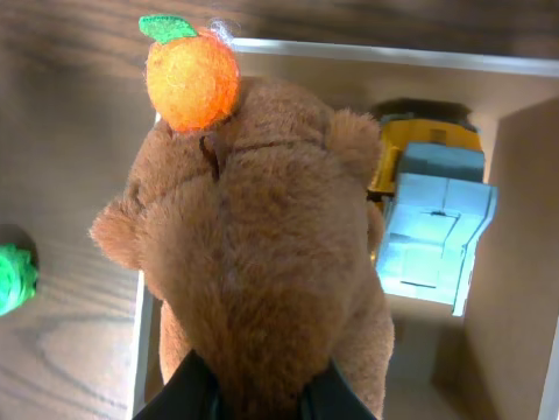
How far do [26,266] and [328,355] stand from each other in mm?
296

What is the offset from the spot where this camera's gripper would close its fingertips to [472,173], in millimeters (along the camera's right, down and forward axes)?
(96, -52, 87)

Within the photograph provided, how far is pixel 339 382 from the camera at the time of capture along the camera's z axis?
6.7 cm

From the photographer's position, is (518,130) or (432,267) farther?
(518,130)

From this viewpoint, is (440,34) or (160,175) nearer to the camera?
(160,175)

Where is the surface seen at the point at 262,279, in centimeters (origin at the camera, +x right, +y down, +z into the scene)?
(-0.3, 1.2, 6.7)

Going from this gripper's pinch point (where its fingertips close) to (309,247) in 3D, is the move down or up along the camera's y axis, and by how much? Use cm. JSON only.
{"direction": "up", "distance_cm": 2.7}

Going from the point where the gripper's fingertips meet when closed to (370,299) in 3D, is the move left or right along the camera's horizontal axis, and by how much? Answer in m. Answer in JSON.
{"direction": "right", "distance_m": 0.027}

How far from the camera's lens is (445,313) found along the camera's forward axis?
25.8 centimetres

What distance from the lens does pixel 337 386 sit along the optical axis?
0.210 ft

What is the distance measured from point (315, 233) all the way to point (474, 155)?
14.2 centimetres

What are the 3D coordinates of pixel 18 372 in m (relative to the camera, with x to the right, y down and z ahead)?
(-0.216, 0.134, 0.296)

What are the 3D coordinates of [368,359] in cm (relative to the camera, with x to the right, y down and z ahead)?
(2.0, 3.3, 8.5)

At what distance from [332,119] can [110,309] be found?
0.263 metres

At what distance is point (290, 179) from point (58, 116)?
27.4 centimetres

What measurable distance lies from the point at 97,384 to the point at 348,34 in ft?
1.051

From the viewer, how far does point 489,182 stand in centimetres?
24.5

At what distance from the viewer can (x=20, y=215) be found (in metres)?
0.287

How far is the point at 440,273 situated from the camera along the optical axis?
0.633 feet

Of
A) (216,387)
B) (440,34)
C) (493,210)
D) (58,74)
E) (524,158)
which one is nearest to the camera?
(216,387)

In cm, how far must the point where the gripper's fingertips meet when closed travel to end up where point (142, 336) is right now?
11.9

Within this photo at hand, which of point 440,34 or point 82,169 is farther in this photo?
point 82,169

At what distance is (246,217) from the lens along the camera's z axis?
71 millimetres

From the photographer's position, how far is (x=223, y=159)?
78 millimetres

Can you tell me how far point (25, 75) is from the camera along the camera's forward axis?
27.8cm

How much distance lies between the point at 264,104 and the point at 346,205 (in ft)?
0.091

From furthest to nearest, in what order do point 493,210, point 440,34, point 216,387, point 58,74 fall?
point 58,74 → point 440,34 → point 493,210 → point 216,387
